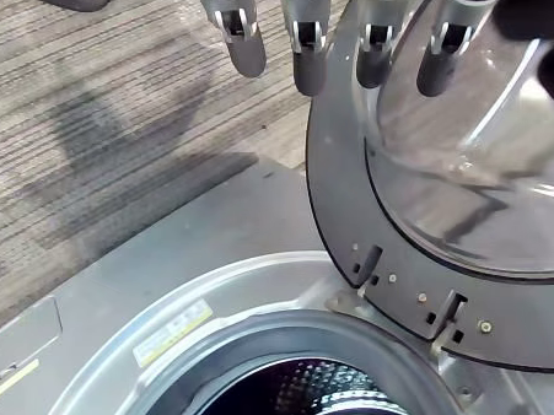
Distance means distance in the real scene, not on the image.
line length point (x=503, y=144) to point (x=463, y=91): 47 mm
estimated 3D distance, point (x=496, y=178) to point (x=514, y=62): 76 mm
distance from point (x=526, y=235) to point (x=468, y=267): 43 mm
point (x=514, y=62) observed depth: 225 mm
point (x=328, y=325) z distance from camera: 337 mm
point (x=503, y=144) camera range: 238 mm
